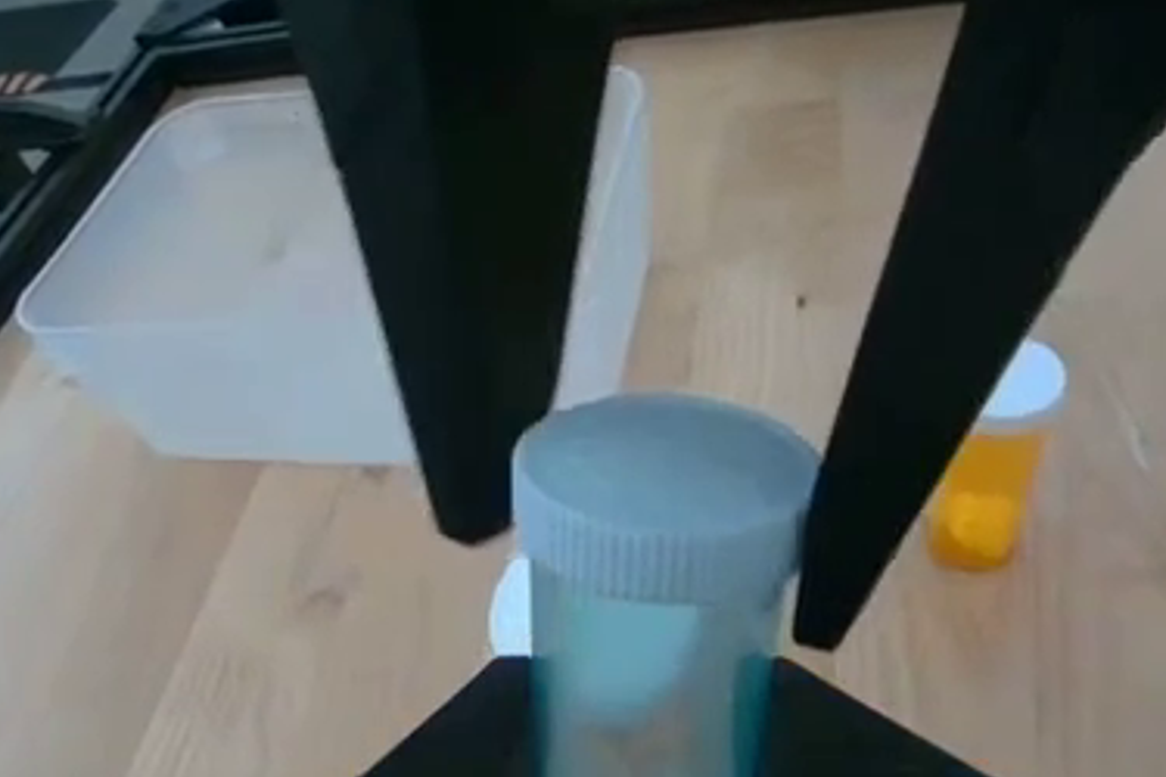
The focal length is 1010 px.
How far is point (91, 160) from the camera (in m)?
0.474
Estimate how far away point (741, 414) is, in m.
0.091
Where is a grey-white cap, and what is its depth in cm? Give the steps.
Pixel: (663, 501)
Endpoints: (514, 498), (806, 498)
Span in the image = 806 - 514 = 292 px
True span: about 2.3 cm
Depth = focal length * true span / span in the image = 1010 * 2.3 / 292 = 8.0 cm
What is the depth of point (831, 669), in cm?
25.2
